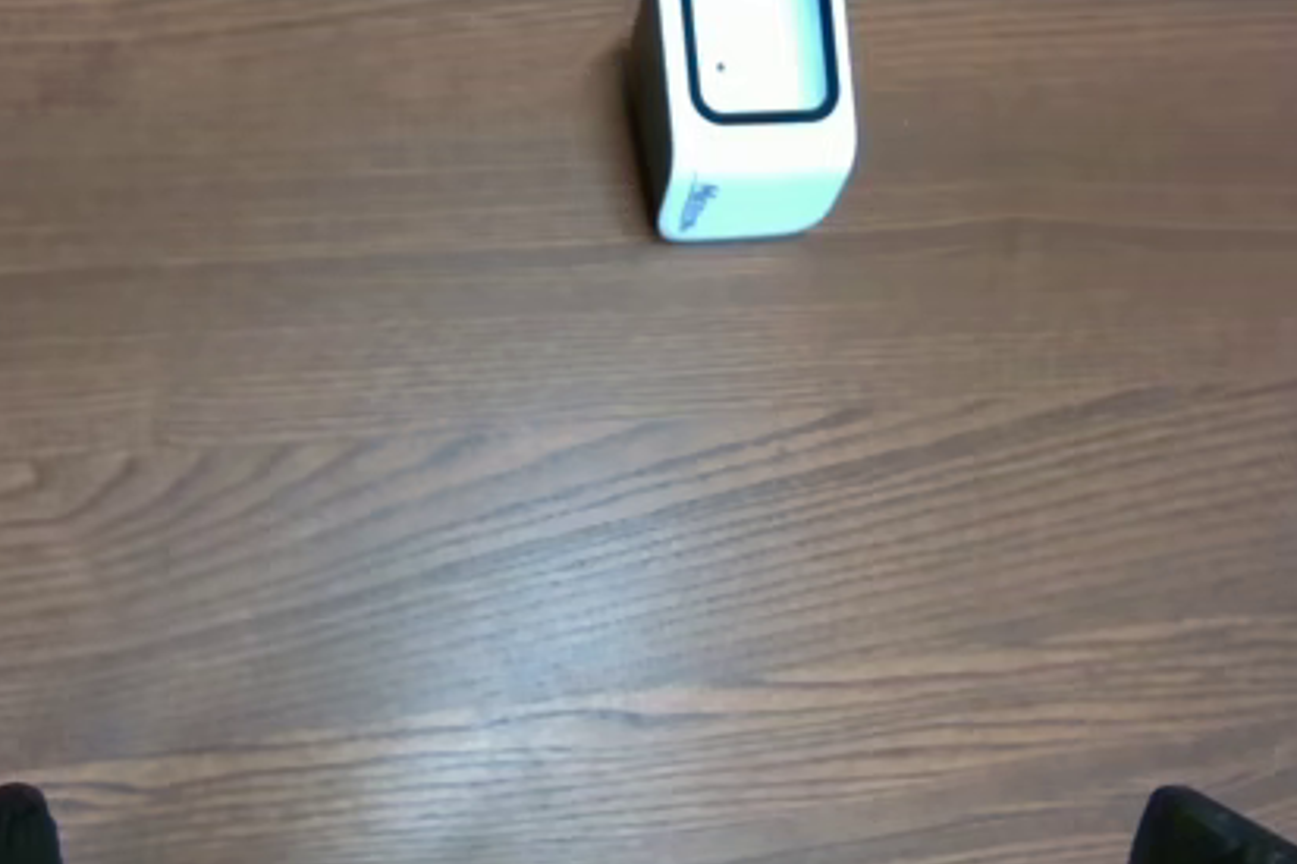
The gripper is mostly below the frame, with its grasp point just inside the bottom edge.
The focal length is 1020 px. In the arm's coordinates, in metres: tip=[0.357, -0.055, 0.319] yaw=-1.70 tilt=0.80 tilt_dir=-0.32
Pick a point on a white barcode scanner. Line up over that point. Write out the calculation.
White barcode scanner: pixel (742, 36)
Going straight down, the gripper lands at: (413, 832)
Gap right in the image ≈ 0.122 m
Gap up in the image ≈ 0.334 m
Image right, in the arm's axes = (cos(yaw), sin(yaw)) = (cos(-1.70), sin(-1.70)) = (-0.129, -0.992)
Image up, in the arm's axes = (-sin(yaw), cos(yaw)) = (0.992, -0.129)
Move = gap right · image right + gap up · image up = 0.122 · (-0.129, -0.992) + 0.334 · (0.992, -0.129) = (0.316, -0.164) m
Target = tip + move = (0.357, -0.055) + (0.316, -0.164) = (0.673, -0.219) m
Distance to move = √(0.316² + (-0.164)²) = 0.356 m
Lined up to begin with (within 0.02 m)? 0.356 ≥ 0.02, so no
